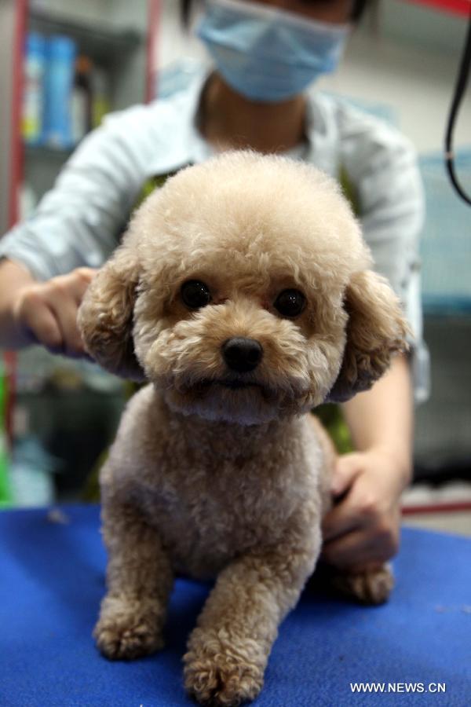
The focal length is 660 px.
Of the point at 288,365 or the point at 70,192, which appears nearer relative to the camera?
the point at 288,365

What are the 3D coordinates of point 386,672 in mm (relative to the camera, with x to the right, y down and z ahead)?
(141, 298, 616)

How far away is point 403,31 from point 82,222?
1.68 m

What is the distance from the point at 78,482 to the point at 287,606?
1501 mm

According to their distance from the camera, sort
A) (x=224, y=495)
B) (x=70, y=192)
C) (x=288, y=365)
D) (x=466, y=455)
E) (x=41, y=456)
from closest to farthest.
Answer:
(x=288, y=365) < (x=224, y=495) < (x=70, y=192) < (x=41, y=456) < (x=466, y=455)

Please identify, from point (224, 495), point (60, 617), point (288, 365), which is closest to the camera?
point (288, 365)

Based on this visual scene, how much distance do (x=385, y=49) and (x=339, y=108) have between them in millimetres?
1331

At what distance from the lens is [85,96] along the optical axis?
1.89 meters

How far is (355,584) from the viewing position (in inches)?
30.3

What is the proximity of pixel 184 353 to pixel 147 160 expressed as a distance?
2.24ft

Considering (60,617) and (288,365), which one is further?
(60,617)

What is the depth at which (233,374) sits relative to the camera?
1.57 feet

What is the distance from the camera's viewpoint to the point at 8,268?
894 mm

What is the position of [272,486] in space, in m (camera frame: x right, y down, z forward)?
(0.03, 0.12, 0.58)

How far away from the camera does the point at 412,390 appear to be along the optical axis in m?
1.02

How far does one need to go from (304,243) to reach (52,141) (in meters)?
1.51

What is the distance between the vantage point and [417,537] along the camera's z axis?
105 cm

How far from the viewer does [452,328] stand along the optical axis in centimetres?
236

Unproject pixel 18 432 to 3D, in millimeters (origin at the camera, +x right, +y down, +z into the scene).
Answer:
(-611, 222, 1854)

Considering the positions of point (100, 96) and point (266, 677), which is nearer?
point (266, 677)

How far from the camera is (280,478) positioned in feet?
1.91

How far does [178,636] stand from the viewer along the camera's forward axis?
25.1 inches

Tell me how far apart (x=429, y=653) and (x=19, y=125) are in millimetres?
1589
